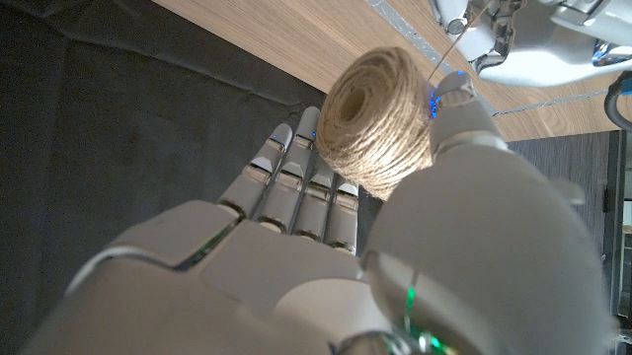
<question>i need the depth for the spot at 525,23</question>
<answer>Around 17.2 centimeters</answer>
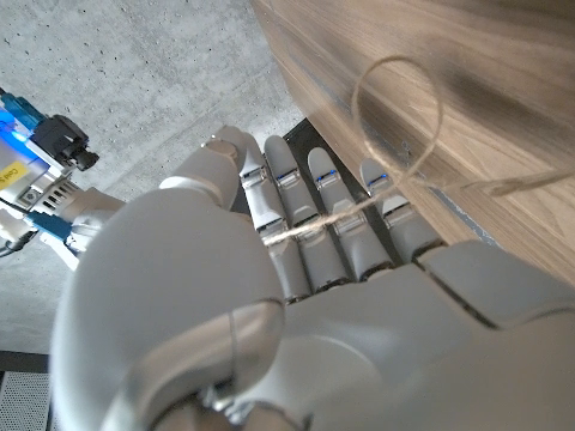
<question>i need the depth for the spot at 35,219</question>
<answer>Around 21.3 centimeters</answer>
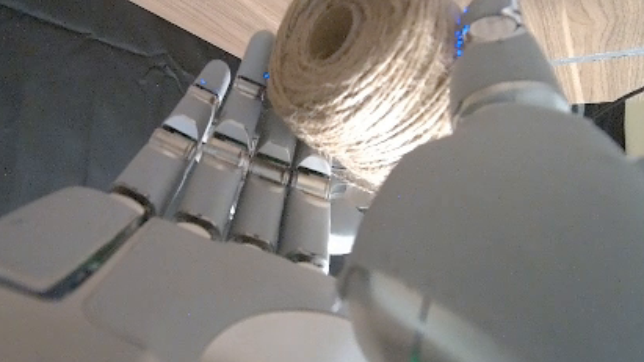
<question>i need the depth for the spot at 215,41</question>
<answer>Around 62.9 centimeters</answer>
